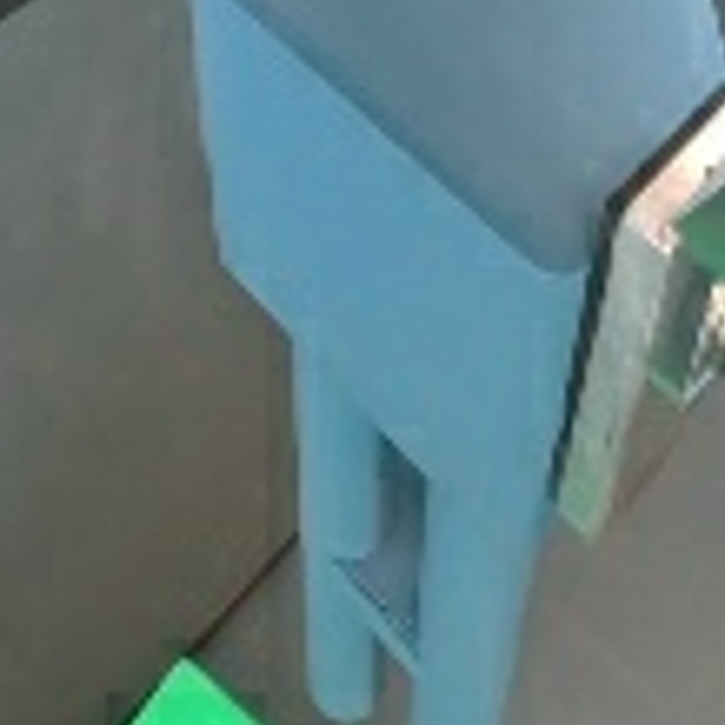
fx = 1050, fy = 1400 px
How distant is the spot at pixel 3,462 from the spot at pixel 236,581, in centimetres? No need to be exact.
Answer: 11 centimetres
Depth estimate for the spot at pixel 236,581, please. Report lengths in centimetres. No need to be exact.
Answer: 47 centimetres
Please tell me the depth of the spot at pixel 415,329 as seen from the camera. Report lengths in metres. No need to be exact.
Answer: 0.15 metres
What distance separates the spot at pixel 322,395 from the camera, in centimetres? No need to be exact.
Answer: 19 centimetres
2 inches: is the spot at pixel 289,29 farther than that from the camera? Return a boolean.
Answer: true
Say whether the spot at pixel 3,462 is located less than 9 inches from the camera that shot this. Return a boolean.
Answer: false
